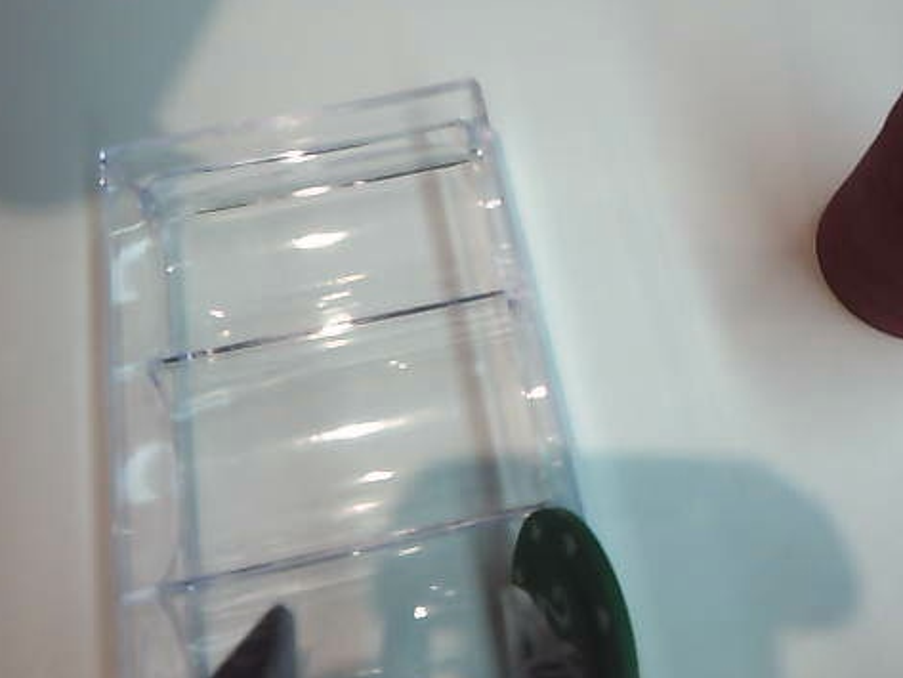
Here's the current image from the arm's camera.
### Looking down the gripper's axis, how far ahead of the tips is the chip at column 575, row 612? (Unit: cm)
about 2cm

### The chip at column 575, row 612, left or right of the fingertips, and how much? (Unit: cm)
2cm right

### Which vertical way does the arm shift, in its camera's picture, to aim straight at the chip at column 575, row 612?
down

